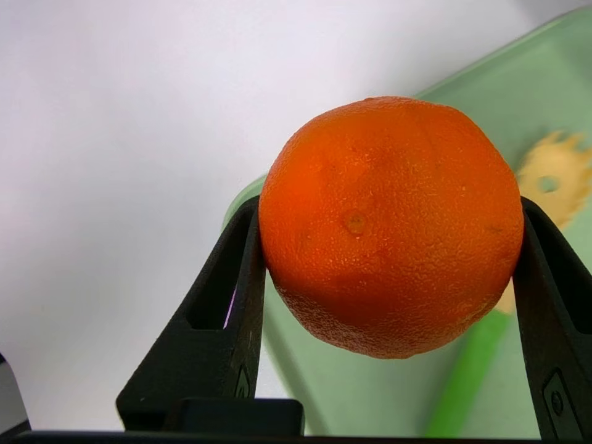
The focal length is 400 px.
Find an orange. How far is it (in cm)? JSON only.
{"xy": [391, 219], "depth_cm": 8.2}
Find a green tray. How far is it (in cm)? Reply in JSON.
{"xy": [591, 79], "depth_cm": 22.9}
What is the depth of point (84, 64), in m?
0.259
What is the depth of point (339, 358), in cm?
21.2
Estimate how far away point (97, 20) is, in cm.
26.4
